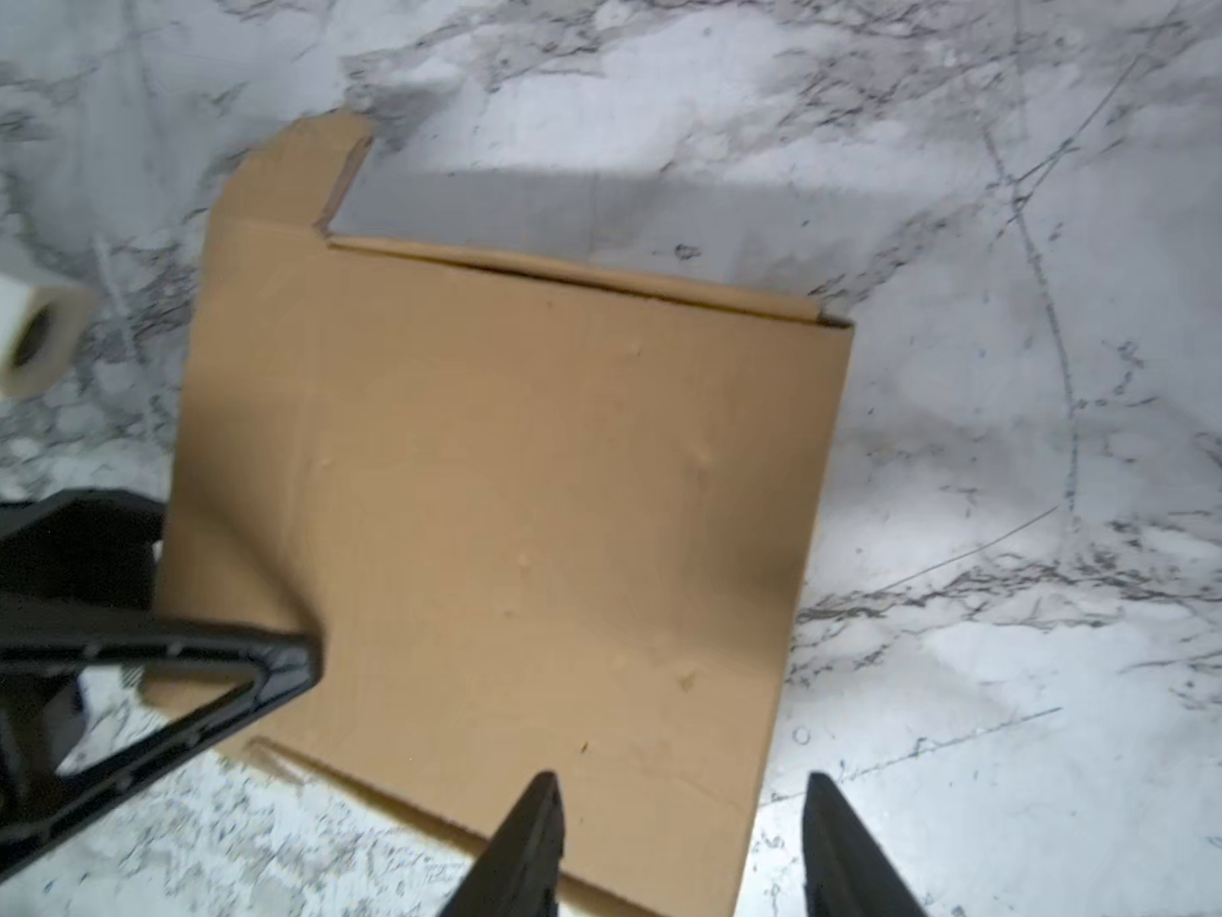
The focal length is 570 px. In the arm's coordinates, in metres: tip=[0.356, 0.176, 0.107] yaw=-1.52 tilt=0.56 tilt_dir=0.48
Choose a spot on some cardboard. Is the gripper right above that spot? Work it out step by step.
Cardboard: pixel (503, 454)
Spot straight below the gripper: (740, 719)
Gap right in the image: about -0.064 m
Gap up in the image: about 0.061 m
Image right, in the arm's axes = (cos(yaw), sin(yaw)) = (cos(-1.52), sin(-1.52)) = (0.051, -0.999)
Image up, in the arm's axes = (-sin(yaw), cos(yaw)) = (0.999, 0.051)
Move = gap right * image right + gap up * image up = -0.064 * (0.051, -0.999) + 0.061 * (0.999, 0.051) = (0.058, 0.067) m
Target = tip + move = (0.356, 0.176) + (0.058, 0.067) = (0.414, 0.243) m
Length of the move = sqrt(0.058^2 + 0.067^2) = 0.089 m
Lined up (within 0.02 m)? 0.089 >= 0.02, so no
